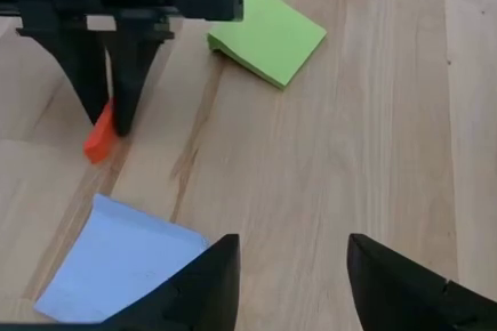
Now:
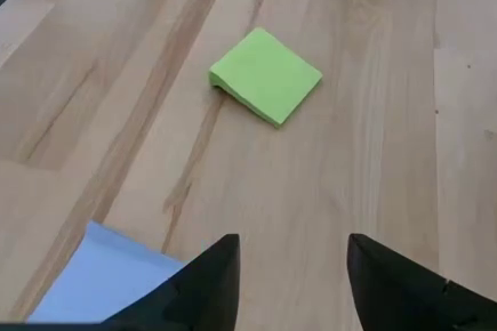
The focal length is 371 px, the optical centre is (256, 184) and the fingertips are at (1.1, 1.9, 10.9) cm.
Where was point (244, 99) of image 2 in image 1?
[246, 62]
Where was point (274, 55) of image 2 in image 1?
[275, 13]
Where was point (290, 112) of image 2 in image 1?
[295, 72]
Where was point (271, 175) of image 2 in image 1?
[277, 137]
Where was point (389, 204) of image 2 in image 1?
[401, 163]
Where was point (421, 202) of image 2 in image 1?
[435, 159]
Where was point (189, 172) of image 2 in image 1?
[194, 139]
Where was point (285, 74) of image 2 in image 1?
[287, 33]
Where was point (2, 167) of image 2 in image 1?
[7, 146]
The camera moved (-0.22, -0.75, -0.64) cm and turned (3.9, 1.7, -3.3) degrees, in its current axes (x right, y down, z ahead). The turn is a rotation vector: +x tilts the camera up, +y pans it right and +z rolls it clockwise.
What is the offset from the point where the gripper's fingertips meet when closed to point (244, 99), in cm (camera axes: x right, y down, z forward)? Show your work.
Match in image 1: (246, 62)
Lens distortion: small, but the point shifts too little to triangulate reliably
Estimated depth ≈ 30.6 cm
Right of the camera = (x - centre x) × depth / focal length = (244 - 256) × 30.6 / 371 = -1.0 cm
Down from the camera = (y - centre y) × depth / focal length = (99 - 184) × 30.6 / 371 = -7.0 cm
From the fingertips = (right, down, depth) - fingertips = (-1.0, -7.0, 30.6) - (1.1, 1.9, 10.9) = (-2.1, -8.9, 19.7) cm
Between the fingers? no
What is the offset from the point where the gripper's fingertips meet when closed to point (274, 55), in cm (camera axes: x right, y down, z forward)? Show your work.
Match in image 1: (275, 13)
Lens distortion: small
Corrected for the turn = (275, 13) rotated by (-3.9, -1.7, 3.3) degrees = (272, 44)
Parallax in y = 44 - 55 = -11 px
Pixels from centre = 44 - 184 = -140 px
Depth = (focal length × move down - pixels from centre × move ahead) / parallax = (371 × (-0.75) - (-140) × (-0.64)) / (-11) = (-278.25 - 89.6) / (-11) = -367.85 / (-11) = 33.4 cm
Right of the camera = (x - centre x) × depth / focal length = (274 - 256) × 33.4 / 371 = 1.6 cm
Down from the camera = (y - centre y) × depth / focal length = (55 - 184) × 33.4 / 371 = -11.6 cm
From the fingertips = (right, down, depth) - fingertips = (1.6, -11.6, 33.4) - (1.1, 1.9, 10.9) = (0.5, -13.5, 22.5) cm
Between the fingers? no
